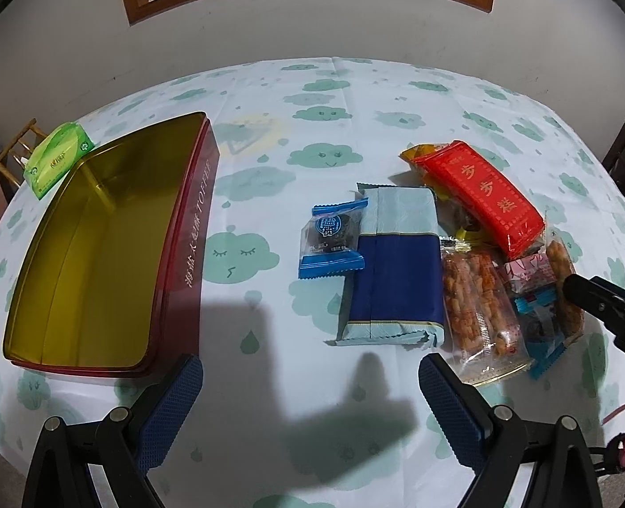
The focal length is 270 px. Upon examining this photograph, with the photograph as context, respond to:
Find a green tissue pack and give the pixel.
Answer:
(58,155)

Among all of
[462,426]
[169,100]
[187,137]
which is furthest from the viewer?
[169,100]

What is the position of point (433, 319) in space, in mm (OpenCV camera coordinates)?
(66, 35, 134)

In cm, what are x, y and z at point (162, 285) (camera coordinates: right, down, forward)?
(-7.5, 1.4, 12.1)

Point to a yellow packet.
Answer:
(419, 153)

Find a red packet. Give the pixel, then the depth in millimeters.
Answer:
[485,199], 164 millimeters

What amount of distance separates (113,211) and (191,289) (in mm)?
165

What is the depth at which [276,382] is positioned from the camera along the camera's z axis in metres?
0.14

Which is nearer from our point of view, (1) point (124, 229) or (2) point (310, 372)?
(2) point (310, 372)

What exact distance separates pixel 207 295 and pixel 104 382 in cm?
9.4

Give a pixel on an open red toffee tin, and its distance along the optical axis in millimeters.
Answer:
[188,244], 161 millimeters

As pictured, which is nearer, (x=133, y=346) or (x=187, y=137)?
(x=133, y=346)

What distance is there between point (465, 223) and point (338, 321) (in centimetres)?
11.9

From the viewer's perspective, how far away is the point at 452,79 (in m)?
0.42

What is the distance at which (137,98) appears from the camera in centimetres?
43.1

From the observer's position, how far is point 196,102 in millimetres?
356

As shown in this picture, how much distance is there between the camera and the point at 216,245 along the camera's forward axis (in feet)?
0.64

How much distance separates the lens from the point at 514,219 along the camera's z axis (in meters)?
0.15

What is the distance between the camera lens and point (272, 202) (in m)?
0.22

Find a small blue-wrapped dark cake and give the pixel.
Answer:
(332, 239)

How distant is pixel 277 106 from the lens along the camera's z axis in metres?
0.32

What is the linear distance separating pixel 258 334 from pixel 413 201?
0.14 meters
